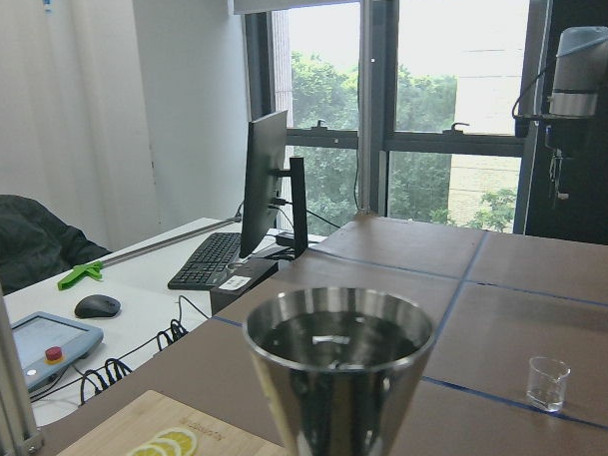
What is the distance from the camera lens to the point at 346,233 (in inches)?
53.87

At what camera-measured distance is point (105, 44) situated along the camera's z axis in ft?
7.457

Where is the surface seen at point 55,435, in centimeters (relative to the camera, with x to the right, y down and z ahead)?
(-31.5, 26.3, 57.9)

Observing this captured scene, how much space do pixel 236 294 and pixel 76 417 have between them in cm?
48.5

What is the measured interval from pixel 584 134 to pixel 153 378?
0.802 meters

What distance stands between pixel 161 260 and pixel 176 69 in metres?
1.377

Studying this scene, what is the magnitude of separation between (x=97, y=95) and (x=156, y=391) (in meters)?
2.112

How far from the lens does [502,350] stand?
0.779m

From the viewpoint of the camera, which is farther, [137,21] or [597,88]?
[137,21]

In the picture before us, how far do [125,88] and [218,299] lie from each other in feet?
5.375

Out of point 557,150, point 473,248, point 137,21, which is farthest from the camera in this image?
point 137,21

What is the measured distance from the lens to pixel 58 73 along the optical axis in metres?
2.268

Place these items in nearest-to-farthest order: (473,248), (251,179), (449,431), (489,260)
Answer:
(449,431) < (251,179) < (489,260) < (473,248)

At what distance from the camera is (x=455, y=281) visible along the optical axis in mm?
1046

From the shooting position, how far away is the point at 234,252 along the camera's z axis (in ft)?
4.753

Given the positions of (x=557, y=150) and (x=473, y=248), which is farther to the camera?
(x=473, y=248)

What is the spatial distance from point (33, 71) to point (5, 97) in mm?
218

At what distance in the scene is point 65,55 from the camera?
227.9cm

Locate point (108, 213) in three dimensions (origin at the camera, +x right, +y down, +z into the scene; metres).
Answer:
(-1.094, -0.084, 2.588)

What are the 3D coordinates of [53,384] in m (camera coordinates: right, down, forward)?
(-0.459, 0.287, 0.840)

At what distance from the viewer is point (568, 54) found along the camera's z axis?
2.431 ft

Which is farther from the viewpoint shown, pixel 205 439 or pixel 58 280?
pixel 58 280

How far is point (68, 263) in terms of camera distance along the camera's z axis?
63.74 inches
